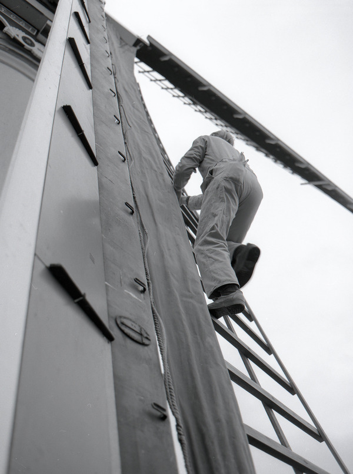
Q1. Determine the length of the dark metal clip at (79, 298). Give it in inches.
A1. about 13.9 inches

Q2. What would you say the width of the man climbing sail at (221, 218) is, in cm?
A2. about 47.3 centimetres

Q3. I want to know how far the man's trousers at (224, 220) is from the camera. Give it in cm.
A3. about 413.3 centimetres

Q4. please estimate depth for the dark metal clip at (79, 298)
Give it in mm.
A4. about 2437 millimetres

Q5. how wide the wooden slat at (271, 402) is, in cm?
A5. about 5.6 centimetres

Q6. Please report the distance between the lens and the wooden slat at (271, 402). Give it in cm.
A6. about 413.1 centimetres

